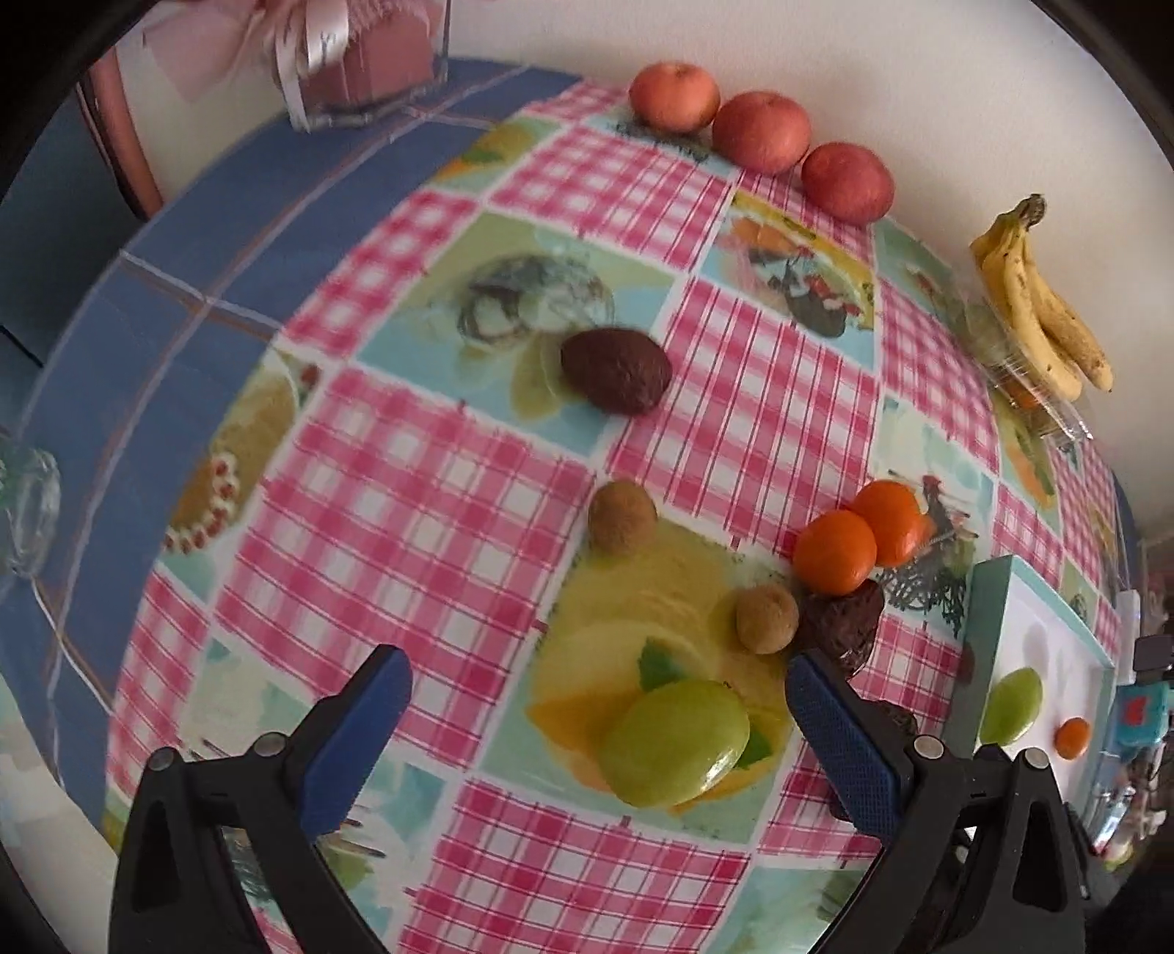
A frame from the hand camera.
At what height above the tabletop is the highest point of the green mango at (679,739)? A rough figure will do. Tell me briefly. It reaches 33 mm.
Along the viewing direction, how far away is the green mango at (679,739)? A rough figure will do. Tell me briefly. It's about 123 mm away.
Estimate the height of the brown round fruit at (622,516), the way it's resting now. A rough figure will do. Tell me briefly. It stands 22 mm high.
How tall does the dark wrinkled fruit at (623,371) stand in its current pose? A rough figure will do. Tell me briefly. Its top is 27 mm up.
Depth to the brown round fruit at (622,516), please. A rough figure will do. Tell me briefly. Approximately 149 mm.
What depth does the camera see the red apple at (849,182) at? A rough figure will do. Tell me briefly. About 224 mm from the camera.
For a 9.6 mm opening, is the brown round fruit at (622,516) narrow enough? No
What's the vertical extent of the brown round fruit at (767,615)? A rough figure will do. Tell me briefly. I'd say 19 mm.
